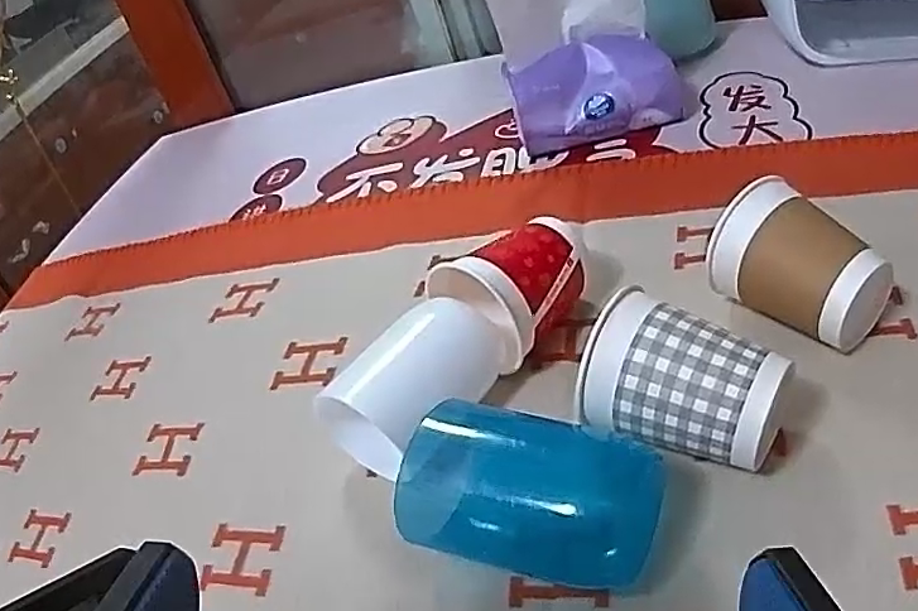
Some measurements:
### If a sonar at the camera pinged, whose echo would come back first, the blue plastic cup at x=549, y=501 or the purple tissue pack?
the blue plastic cup

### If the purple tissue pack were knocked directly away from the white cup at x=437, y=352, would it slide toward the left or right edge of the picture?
right

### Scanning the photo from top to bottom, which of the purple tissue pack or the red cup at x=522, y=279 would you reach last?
the red cup

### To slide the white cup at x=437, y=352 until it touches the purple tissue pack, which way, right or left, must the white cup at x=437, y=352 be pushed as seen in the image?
right

